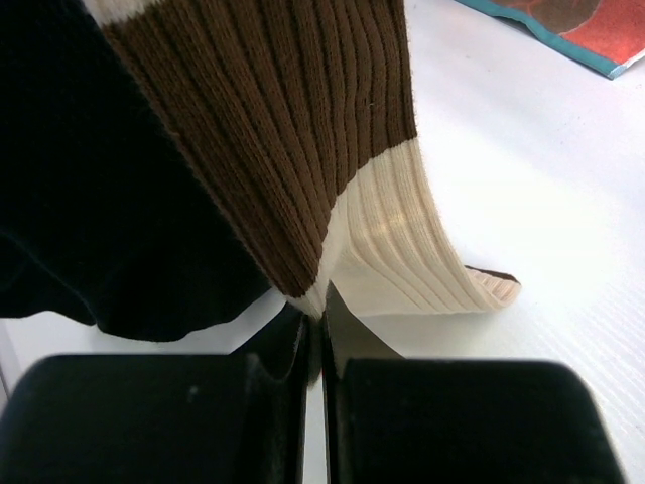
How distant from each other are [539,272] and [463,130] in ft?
0.448

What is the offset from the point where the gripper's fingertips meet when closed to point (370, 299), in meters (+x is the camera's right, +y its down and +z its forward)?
(0.024, 0.007, 0.029)

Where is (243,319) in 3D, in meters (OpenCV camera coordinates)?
(-0.048, 0.045, 0.237)

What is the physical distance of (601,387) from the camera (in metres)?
0.199

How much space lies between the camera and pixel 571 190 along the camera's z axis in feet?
0.900

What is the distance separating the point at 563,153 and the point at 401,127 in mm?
243

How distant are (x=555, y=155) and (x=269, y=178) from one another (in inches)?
11.33

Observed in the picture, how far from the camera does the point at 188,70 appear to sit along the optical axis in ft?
0.212

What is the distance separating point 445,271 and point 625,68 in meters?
0.327

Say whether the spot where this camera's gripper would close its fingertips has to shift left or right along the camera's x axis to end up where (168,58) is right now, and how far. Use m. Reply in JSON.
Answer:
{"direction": "left", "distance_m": 0.021}

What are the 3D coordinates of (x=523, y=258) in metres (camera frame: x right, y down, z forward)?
(0.125, 0.009, 0.246)

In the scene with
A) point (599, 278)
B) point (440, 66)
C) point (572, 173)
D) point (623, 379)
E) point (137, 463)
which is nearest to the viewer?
point (137, 463)

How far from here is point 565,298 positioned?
228mm

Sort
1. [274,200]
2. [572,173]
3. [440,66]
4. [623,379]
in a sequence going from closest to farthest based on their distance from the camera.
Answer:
[274,200] < [623,379] < [572,173] < [440,66]

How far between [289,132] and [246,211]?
19 millimetres

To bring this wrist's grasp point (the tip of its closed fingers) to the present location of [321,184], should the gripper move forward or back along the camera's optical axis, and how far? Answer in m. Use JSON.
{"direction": "back", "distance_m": 0.052}

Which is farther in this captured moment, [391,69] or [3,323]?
[3,323]

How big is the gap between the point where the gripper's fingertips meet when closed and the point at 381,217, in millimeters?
40

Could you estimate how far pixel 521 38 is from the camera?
39.1cm

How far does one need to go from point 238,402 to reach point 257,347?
53 millimetres

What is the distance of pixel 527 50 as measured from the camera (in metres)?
0.379

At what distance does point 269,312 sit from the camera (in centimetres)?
23.8

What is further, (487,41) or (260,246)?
(487,41)

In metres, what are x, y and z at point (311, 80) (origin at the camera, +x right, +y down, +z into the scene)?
(-0.002, -0.035, 0.083)

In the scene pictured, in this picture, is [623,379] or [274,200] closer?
[274,200]

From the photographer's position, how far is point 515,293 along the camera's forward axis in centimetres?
23.0

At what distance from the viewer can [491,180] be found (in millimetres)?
286
